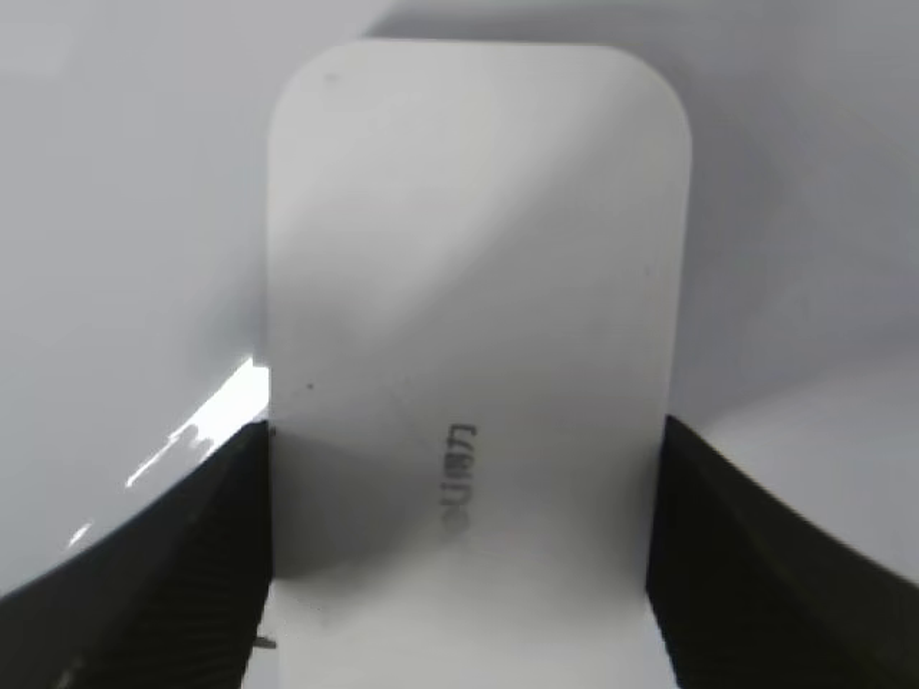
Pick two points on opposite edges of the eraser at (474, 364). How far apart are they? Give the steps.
Actual size ≈ 6.3 cm
Endpoints: (268, 364), (669, 365)
Apparent size = √((669 - 268)² + (365 - 364)²) = 401 px
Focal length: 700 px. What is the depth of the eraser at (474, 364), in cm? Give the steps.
Depth = focal length · actual size / apparent size = 700 · 6.3 / 401 = 11.0 cm
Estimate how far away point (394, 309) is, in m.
0.110
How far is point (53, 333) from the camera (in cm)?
15.4
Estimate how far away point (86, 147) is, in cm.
14.3
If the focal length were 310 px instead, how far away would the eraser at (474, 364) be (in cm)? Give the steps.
Depth = focal length · actual size / apparent size = 310 · 6.3 / 401 = 4.9 cm
